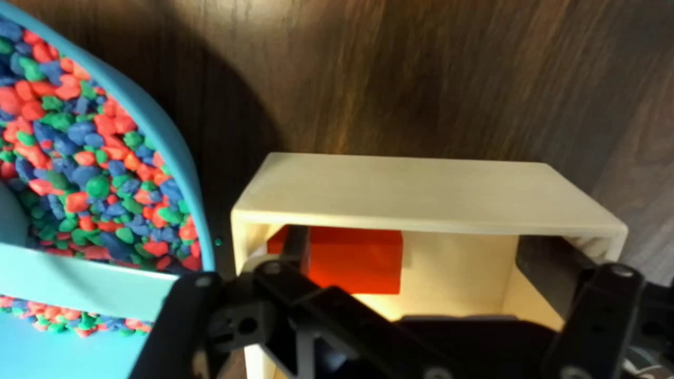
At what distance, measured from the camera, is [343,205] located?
0.137m

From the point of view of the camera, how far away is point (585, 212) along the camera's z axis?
0.138m

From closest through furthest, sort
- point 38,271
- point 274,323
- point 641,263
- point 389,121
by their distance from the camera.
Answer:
1. point 274,323
2. point 38,271
3. point 389,121
4. point 641,263

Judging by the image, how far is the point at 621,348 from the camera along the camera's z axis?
0.254ft

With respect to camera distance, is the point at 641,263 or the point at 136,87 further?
the point at 641,263

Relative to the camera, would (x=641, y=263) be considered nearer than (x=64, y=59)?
No

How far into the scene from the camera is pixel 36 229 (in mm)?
166

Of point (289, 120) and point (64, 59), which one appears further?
point (289, 120)

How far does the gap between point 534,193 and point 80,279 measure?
0.566 ft

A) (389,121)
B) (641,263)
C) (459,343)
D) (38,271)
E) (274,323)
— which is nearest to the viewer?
(459,343)

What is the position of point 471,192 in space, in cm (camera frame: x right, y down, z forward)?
(5.1, 0.0, 15.0)

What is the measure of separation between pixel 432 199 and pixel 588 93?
0.089 metres

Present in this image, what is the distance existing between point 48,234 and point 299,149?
112mm

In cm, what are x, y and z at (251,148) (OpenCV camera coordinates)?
(-4.2, -2.1, 18.5)

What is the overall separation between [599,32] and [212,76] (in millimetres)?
162

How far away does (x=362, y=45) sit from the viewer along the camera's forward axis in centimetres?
16.3

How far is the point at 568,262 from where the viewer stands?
0.414ft

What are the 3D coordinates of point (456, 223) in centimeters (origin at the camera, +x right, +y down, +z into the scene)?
(3.9, 1.1, 12.9)

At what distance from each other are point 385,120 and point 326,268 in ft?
0.236

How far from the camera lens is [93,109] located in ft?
0.437

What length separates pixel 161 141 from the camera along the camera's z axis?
0.376ft

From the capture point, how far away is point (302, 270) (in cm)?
12.9

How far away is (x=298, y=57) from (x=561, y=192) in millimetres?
120
